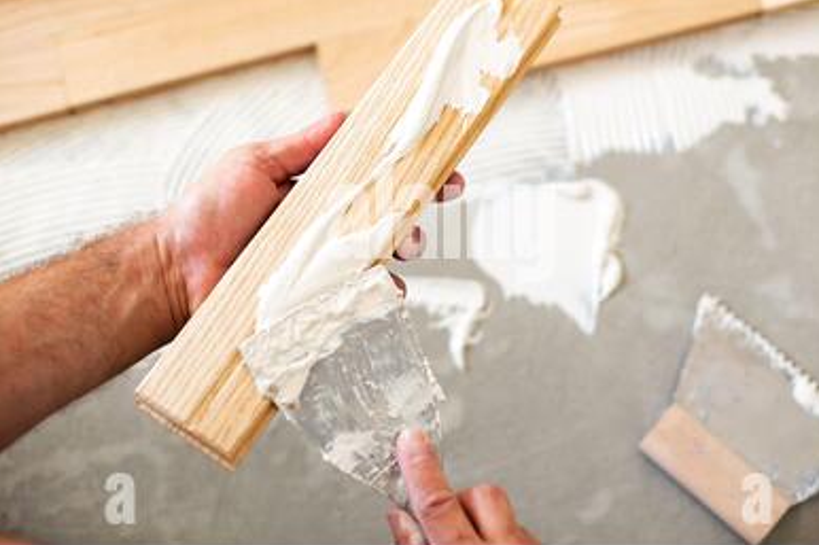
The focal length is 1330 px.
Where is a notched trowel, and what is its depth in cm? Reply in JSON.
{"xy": [754, 427], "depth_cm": 99.0}
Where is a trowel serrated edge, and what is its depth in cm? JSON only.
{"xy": [794, 376], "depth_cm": 99.9}
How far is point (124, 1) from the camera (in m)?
1.057
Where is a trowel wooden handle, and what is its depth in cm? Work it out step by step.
Pixel: (716, 473)
Edge pixels: (656, 425), (775, 524)
Size in pixels = √((775 - 656)² + (524 - 425)²) = 155 px
Real size ≈ 11.3 cm
Distance = focal length × real size / size in pixels = 1330 × 11.3 / 155 = 97.0 cm
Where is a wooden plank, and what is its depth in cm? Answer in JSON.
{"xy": [357, 147], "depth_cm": 79.2}
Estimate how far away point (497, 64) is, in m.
0.799
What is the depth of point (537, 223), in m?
1.024
